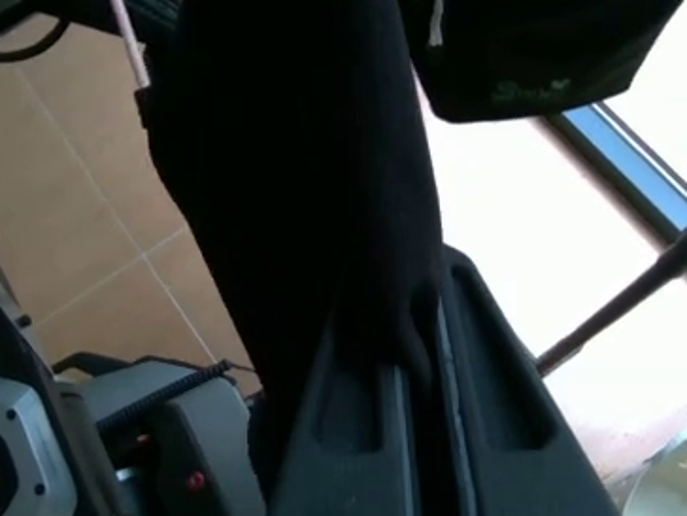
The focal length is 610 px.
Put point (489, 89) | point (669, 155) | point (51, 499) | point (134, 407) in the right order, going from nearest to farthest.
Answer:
point (51, 499)
point (489, 89)
point (134, 407)
point (669, 155)

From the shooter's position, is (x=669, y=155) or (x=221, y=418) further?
(x=669, y=155)

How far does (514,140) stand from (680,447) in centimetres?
73.8

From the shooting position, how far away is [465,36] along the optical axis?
1.958 ft

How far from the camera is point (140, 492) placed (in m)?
0.960

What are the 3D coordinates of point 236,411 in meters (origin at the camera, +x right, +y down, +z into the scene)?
(-0.171, 0.246, 0.967)

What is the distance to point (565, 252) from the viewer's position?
127.6cm

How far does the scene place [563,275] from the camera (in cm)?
125.9

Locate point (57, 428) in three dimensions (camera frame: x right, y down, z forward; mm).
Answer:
(-214, 128, 454)

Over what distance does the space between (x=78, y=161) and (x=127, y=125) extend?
5.28 inches

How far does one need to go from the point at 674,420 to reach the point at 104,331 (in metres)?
1.163

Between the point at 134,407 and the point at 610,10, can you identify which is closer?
the point at 610,10

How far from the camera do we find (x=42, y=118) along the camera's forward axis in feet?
4.629

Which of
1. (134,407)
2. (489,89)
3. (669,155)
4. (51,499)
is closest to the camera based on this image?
(51,499)

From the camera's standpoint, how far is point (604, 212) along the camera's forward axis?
129.8cm

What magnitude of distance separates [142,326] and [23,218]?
0.368 meters

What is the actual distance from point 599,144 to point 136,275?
1027 millimetres

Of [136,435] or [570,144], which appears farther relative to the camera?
[570,144]

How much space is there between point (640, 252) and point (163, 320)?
39.25 inches

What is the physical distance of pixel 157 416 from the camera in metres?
0.959

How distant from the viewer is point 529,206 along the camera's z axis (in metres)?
1.315

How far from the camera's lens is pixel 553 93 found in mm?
681

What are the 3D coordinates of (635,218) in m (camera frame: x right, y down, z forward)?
(0.618, -0.082, 1.289)
